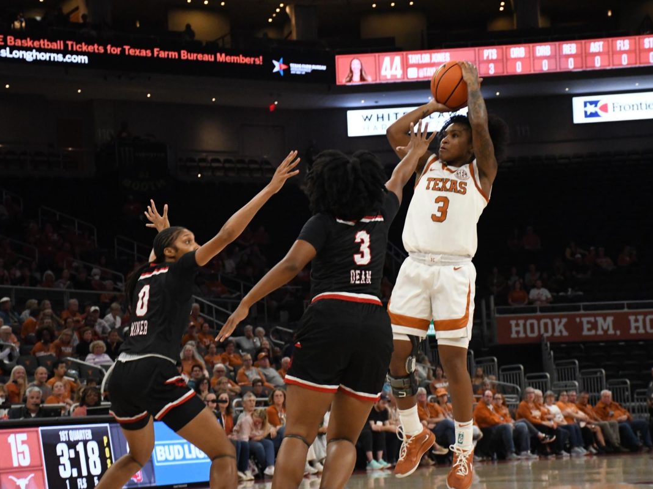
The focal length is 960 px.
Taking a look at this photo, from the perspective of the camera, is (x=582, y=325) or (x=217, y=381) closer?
(x=217, y=381)

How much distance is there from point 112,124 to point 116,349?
1437 centimetres

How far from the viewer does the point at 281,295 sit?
22.5 meters

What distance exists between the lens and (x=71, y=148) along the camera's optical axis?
83.7 ft

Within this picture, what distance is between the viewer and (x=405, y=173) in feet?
17.6

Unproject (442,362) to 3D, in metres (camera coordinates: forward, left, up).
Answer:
(5.95, -0.72, -0.73)

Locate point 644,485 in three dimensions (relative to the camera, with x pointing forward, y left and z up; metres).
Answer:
(8.40, -2.80, -2.12)

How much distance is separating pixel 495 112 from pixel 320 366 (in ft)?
83.6

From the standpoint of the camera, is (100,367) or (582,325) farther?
(582,325)

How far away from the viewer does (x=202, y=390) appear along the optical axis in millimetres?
11995

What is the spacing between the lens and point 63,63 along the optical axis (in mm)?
23229

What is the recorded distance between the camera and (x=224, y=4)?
29.2m

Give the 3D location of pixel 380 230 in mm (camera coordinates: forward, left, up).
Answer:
(4935, -277, 71)

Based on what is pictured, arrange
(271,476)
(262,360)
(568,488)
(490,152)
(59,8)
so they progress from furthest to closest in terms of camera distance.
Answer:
(59,8)
(262,360)
(271,476)
(568,488)
(490,152)

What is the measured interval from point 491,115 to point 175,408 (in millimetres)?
2854

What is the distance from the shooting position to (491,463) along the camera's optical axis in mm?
14052

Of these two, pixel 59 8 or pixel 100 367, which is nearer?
pixel 100 367

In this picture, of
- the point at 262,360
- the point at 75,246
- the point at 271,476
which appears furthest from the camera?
the point at 75,246

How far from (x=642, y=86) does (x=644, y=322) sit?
30.9ft

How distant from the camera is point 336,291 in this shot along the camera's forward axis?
479cm

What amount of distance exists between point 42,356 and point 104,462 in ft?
12.1

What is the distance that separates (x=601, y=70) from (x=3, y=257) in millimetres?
16655

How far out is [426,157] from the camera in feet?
20.7
